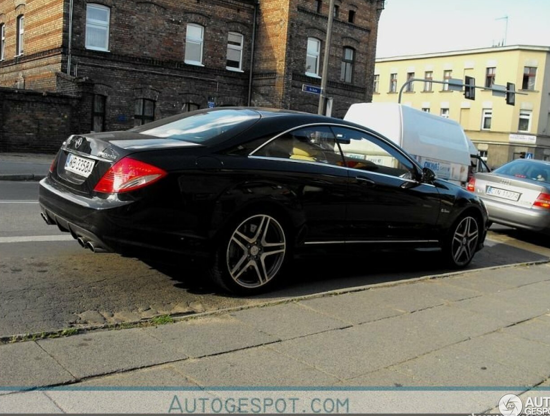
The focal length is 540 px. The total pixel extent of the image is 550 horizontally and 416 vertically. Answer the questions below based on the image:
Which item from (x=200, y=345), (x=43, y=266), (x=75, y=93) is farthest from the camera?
(x=75, y=93)

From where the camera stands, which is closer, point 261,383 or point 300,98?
point 261,383

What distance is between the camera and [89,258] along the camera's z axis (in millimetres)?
5638

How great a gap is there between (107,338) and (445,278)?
12.5ft

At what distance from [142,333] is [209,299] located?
1.05 metres

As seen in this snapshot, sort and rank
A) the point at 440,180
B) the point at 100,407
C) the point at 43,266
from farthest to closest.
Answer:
the point at 440,180
the point at 43,266
the point at 100,407

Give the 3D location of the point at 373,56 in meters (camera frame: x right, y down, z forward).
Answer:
(6.26, -9.61, 34.05)

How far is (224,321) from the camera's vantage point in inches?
154

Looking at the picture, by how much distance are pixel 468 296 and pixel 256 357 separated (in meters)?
2.76

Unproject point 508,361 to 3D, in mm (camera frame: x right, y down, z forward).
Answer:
(1592, 1050, 3679)

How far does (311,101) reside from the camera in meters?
30.9

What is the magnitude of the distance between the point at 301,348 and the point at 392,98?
5423 centimetres

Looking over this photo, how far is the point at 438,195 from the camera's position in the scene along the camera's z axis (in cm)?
620

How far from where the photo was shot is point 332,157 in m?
5.21

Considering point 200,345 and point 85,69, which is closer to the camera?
point 200,345

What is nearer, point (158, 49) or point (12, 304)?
point (12, 304)

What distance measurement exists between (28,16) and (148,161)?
1034 inches

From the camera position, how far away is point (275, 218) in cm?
467

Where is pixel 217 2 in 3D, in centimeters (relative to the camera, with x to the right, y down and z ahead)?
(-304, -1098, 2865)

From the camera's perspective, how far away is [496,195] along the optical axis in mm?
9784

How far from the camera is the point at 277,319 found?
4052 mm

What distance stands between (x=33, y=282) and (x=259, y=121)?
95.9 inches

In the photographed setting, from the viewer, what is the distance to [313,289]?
5.12 meters
